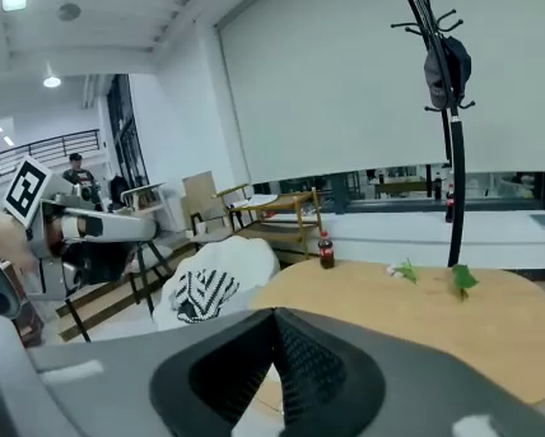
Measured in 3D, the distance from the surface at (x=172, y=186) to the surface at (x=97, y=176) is 5.65 metres.
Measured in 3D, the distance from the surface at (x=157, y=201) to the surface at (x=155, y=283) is 1.27 metres.
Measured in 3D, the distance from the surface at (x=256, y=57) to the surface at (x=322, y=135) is 0.96 metres.
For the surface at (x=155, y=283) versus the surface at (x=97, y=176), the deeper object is the surface at (x=97, y=176).
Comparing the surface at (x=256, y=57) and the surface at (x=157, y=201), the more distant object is the surface at (x=157, y=201).
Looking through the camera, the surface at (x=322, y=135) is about 1.38 metres away.
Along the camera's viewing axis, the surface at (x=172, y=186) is 2.66 metres out.
